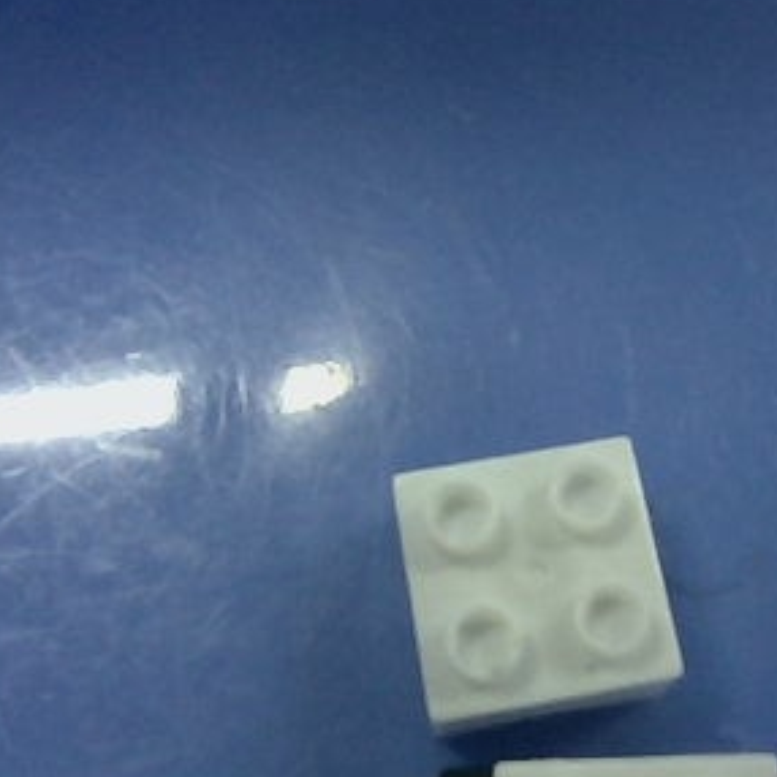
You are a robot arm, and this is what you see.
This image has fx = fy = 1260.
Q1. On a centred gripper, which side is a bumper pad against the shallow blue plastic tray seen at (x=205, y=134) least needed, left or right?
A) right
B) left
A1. A

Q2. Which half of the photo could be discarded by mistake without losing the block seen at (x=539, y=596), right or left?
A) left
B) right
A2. A

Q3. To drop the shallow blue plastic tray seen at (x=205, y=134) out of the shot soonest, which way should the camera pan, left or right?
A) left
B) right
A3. B

